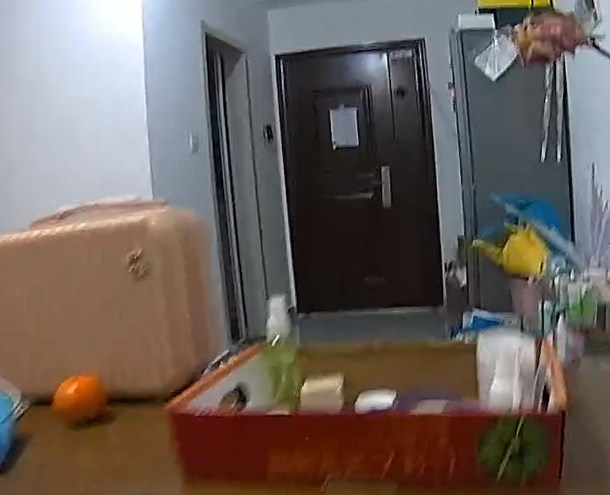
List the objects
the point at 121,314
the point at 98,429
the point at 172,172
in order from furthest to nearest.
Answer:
the point at 172,172
the point at 121,314
the point at 98,429

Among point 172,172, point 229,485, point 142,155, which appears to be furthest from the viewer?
point 172,172

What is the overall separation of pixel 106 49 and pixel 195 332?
8.644 ft

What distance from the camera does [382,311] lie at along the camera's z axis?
16.665ft

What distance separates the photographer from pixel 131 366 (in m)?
0.780

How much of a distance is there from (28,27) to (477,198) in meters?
2.526

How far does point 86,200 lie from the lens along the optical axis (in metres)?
3.125

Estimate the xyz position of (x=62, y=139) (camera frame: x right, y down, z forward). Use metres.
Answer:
(-1.230, -0.583, 3.127)

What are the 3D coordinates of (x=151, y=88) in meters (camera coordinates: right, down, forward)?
(-0.761, -0.804, 3.108)

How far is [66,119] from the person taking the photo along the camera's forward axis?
3.115 m

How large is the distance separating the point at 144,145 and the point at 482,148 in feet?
5.401

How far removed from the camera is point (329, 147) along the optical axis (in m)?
5.091

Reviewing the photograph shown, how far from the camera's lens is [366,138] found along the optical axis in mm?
5025

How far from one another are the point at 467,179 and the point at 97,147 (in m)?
1.845

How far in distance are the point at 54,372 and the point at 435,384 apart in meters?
0.489

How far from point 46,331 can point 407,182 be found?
4.374 metres

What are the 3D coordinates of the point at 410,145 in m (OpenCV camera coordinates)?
(0.803, -0.806, 4.959)

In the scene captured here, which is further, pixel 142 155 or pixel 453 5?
pixel 453 5

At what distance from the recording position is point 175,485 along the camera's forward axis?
536 millimetres

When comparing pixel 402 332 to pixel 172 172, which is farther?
pixel 402 332

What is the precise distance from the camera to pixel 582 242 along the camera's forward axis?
2.776 meters

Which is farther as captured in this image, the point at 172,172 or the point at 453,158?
the point at 453,158

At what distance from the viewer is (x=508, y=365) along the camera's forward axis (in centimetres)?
54.0
